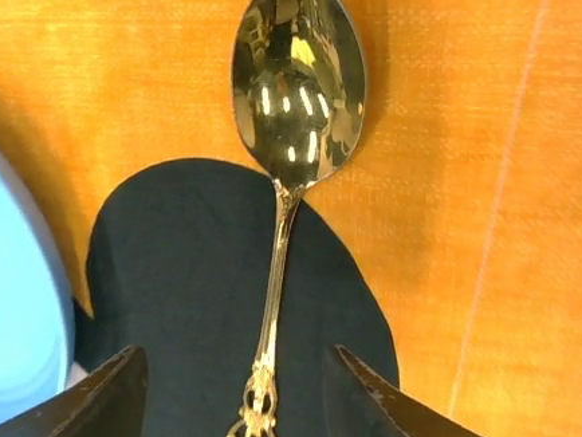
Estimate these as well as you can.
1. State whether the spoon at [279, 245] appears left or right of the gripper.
right
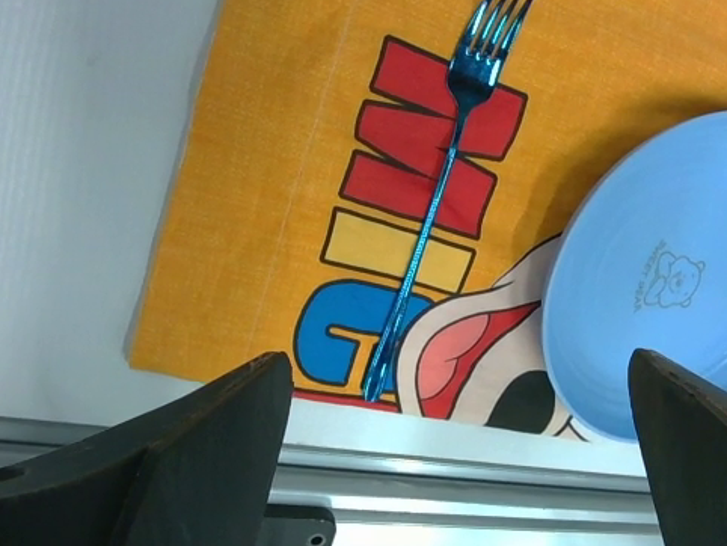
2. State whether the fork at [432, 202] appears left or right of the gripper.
left
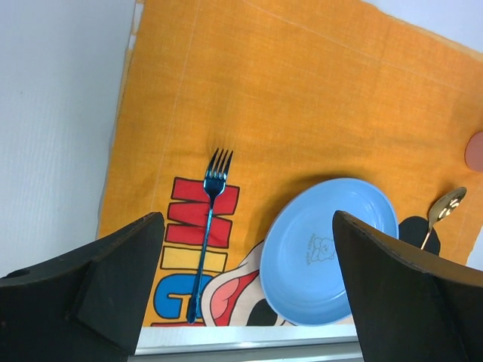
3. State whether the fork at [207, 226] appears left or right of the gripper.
left
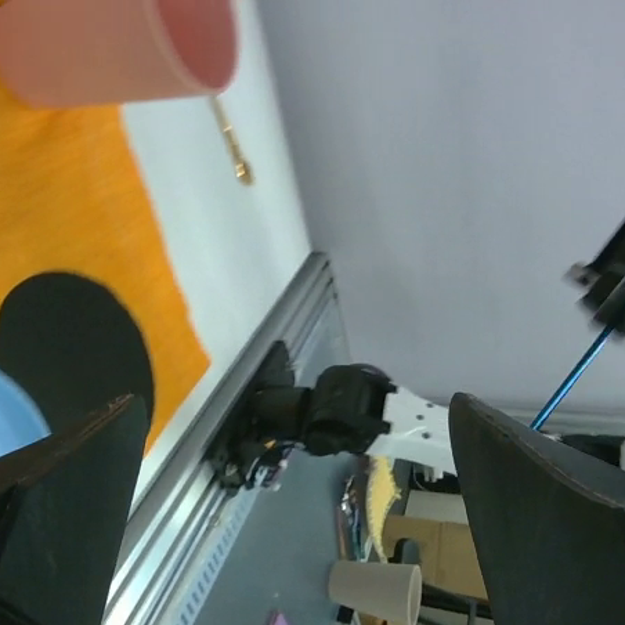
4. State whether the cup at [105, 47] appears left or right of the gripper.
left
